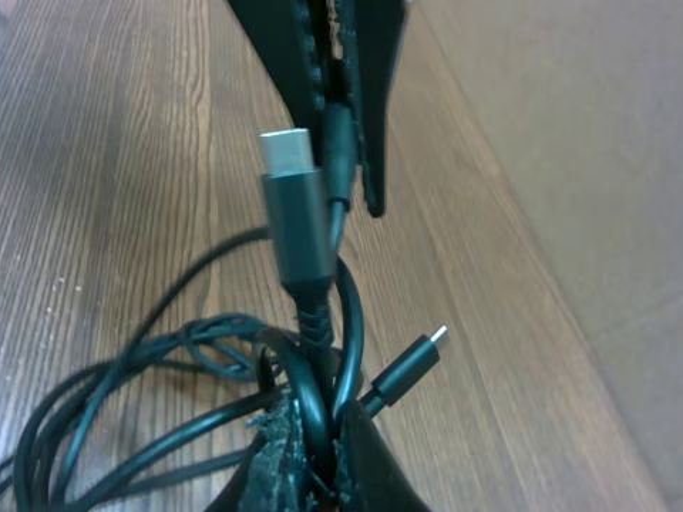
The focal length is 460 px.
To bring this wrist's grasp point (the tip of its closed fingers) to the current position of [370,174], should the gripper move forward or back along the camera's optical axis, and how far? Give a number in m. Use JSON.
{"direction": "forward", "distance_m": 0.028}

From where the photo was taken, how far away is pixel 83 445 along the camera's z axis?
0.749 ft

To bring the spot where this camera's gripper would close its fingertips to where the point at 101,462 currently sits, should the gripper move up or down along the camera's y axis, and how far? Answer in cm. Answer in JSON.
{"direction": "down", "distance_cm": 7.0}

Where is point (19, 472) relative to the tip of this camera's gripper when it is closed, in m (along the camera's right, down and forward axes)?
(-0.139, 0.061, 0.103)

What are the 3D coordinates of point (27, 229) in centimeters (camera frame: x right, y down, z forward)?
(-19.2, -1.6, 27.6)

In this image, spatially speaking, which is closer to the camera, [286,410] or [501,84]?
[286,410]

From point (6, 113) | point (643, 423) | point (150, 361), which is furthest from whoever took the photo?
point (643, 423)

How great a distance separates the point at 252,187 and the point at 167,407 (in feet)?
0.629

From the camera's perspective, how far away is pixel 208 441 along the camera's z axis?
0.842 ft

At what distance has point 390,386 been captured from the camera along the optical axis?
0.445ft

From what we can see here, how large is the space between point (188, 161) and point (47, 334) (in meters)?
0.171

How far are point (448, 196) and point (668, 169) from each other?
20.3 centimetres

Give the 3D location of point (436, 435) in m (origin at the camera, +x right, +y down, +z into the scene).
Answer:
(0.067, 0.127, 0.328)

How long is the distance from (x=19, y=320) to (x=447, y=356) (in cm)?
29.5

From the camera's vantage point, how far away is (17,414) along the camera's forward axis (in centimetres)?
22.3

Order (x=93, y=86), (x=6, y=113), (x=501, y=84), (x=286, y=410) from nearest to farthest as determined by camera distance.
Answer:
1. (x=286, y=410)
2. (x=6, y=113)
3. (x=93, y=86)
4. (x=501, y=84)

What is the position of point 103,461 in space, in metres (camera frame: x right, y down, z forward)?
(-0.120, 0.103, 0.229)

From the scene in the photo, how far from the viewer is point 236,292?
31.9 cm

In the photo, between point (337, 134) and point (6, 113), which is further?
point (6, 113)

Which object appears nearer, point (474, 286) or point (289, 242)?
point (289, 242)

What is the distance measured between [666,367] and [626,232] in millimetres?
131

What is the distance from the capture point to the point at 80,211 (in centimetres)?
29.9

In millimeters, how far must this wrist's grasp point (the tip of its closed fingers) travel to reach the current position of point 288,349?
18

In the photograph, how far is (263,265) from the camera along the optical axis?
34.3cm

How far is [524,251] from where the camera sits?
518 mm

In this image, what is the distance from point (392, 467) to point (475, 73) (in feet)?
2.304

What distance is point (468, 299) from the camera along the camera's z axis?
0.428 metres
